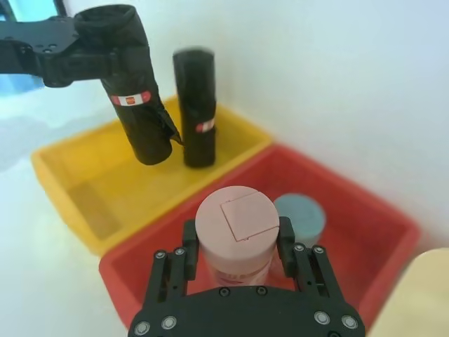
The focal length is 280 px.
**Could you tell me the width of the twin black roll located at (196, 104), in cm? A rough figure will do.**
I'd estimate 4 cm.

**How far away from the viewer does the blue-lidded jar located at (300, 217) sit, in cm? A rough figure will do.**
It's about 24 cm away.

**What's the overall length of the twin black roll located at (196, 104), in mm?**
About 155 mm.

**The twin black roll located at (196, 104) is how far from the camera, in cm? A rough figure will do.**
It's about 33 cm away.

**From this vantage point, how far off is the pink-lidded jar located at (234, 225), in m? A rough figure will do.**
0.15 m or so.

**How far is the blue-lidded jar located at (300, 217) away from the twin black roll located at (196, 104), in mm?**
About 179 mm.

